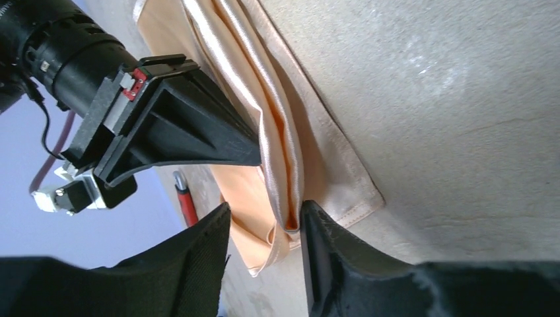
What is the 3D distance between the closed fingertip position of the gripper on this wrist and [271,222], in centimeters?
7.9

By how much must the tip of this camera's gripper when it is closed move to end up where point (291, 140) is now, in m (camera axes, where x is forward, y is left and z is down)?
(0.009, -0.012, -0.036)

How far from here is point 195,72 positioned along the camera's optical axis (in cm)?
19.8

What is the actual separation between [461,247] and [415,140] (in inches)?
1.88

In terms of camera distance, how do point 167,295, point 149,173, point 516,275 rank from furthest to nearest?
point 149,173
point 167,295
point 516,275

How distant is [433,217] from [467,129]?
0.136ft

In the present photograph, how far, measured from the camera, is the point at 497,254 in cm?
10.4

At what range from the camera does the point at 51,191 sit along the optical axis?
0.778ft

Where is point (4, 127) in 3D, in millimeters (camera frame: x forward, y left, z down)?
(604, 600, -74)

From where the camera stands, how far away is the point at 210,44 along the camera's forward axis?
0.551 feet

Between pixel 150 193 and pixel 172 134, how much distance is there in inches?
20.59

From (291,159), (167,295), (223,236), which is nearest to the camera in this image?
(167,295)

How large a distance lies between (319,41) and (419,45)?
0.050 meters

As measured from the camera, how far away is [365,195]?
0.147m

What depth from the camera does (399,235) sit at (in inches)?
5.45

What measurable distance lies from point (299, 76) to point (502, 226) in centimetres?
11.2

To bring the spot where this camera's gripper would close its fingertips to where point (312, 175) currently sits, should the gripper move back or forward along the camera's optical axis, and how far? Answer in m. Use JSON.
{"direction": "forward", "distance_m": 0.027}

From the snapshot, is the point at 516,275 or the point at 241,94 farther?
the point at 241,94

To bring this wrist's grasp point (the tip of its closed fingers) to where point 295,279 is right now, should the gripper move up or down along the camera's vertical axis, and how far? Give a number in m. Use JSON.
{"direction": "down", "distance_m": 0.079}

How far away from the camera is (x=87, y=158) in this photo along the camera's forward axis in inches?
7.55

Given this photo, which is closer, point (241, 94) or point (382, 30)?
point (382, 30)

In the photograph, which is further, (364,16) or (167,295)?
(364,16)

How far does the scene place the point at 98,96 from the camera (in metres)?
0.167

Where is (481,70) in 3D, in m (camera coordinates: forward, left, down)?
(0.088, -0.062, -0.029)

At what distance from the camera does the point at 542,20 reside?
2.92 inches

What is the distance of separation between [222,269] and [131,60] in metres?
0.158

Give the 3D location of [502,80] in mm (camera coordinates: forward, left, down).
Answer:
(85, -66, -24)
